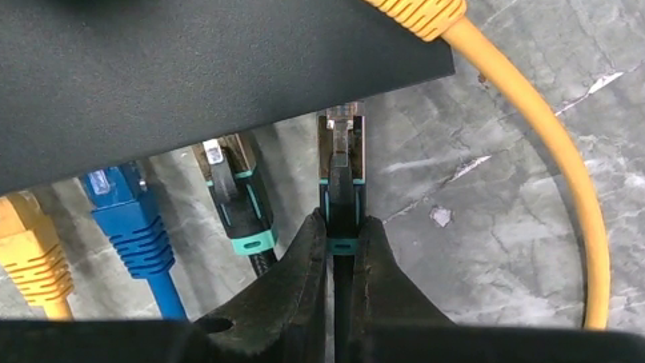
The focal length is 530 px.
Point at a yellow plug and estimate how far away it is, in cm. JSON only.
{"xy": [23, 243], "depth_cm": 13.1}
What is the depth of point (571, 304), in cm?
16.6
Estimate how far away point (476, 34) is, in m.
0.105
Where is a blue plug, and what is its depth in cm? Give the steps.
Position in the image: (127, 214)
Opposite edges: (118, 252), (167, 235)
Apparent span = √((167 - 118)² + (252 - 235)²) = 52 px
Actual span ≈ 1.3 cm
Depth = focal length · actual span / apparent span = 530 · 1.3 / 52 = 13.2 cm
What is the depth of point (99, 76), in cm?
10.8
